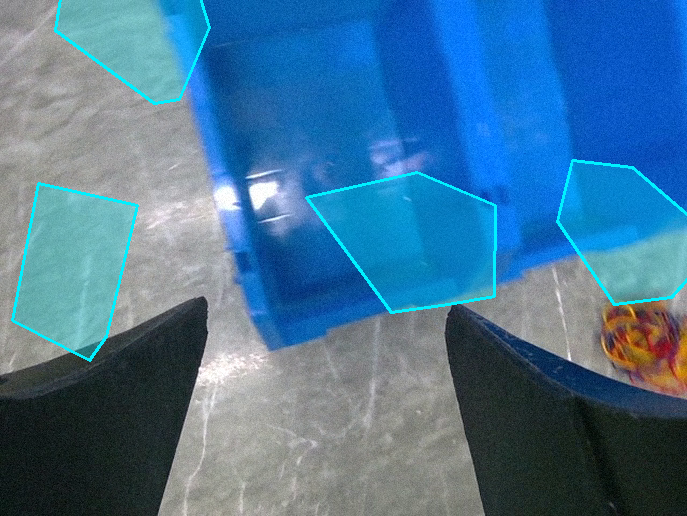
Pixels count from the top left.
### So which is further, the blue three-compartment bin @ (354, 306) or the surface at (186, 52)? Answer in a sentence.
My answer is the blue three-compartment bin @ (354, 306).

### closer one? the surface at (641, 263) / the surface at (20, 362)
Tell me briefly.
Going with the surface at (20, 362).

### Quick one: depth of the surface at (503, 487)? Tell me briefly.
9.5 cm.

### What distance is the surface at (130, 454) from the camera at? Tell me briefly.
9.7 cm or so.

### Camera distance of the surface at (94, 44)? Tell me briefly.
About 30.5 cm.

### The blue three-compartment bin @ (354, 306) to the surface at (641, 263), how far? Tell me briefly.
Close to 28.8 cm.

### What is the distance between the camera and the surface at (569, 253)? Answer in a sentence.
It's roughly 31.6 cm from the lens.

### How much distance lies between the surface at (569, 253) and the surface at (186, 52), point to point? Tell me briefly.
Just about 29.0 cm.

